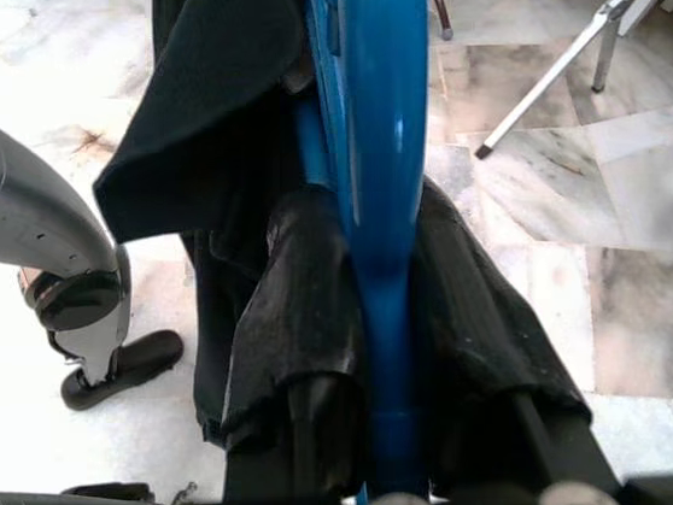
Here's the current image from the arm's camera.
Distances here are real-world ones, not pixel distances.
The Euclidean distance from the spot at column 493, row 195 to the spot at column 649, row 447 measures 51.8 cm.
The depth of the spot at column 661, row 204 is 108.0 cm.
A straight line from the spot at column 585, row 409 to the spot at column 602, row 210 would be 111.6 cm long.
The spot at column 493, row 195 sits 102.8 cm from the camera.
The spot at column 585, row 409 lies at roughly 7.2 cm from the camera.
The Euclidean distance from the spot at column 661, row 204 to the spot at column 530, row 488 measures 122.6 cm.
Seen from the camera, of the spot at column 11, row 207 and the spot at column 530, row 488 the further one is the spot at column 11, row 207.
